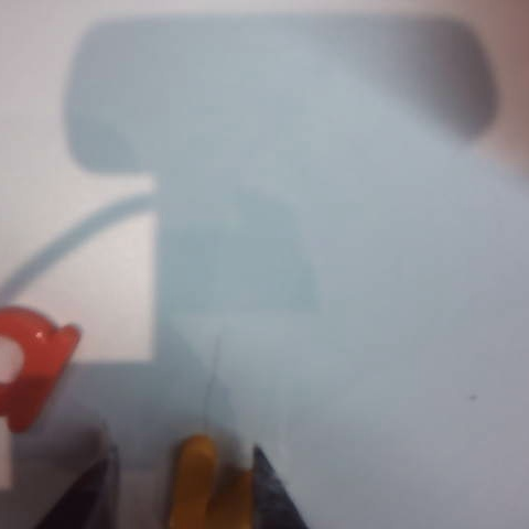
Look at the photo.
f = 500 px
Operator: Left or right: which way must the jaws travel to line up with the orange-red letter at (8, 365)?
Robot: left
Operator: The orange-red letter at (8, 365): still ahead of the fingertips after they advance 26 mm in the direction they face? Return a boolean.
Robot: false
